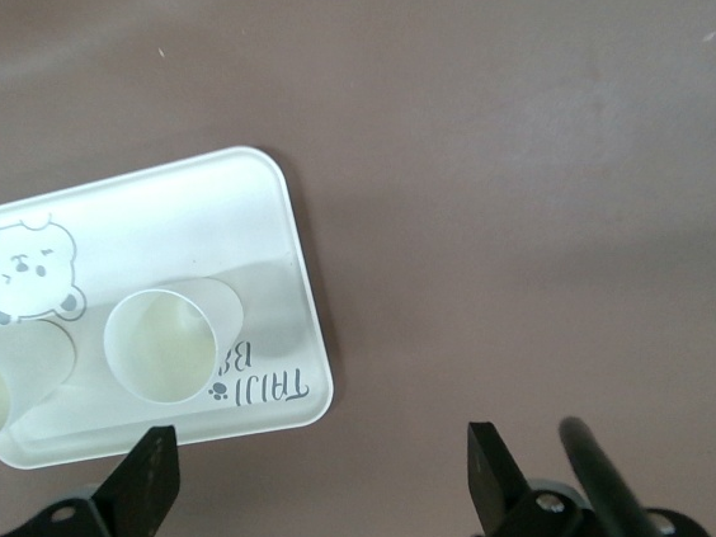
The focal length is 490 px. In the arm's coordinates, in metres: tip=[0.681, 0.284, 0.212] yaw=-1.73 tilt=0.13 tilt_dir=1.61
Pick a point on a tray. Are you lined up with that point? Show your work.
Tray: pixel (163, 218)
Spot straight below the gripper: (373, 290)
Offset right in the picture ~ -0.163 m
Offset up in the picture ~ 0.056 m
Picture right, in the arm's axes = (cos(yaw), sin(yaw)) = (cos(-1.73), sin(-1.73)) = (-0.159, -0.987)
Picture up, in the arm's axes = (-sin(yaw), cos(yaw)) = (0.987, -0.159)
Move = offset right * picture right + offset up * picture up = -0.163 * (-0.159, -0.987) + 0.056 * (0.987, -0.159) = (0.081, 0.152) m
Goal = tip + move = (0.681, 0.284) + (0.081, 0.152) = (0.762, 0.436) m
Length of the move = sqrt(0.081**2 + 0.152**2) = 0.172 m
Lined up (within 0.02 m)? 0.172 >= 0.02, so no
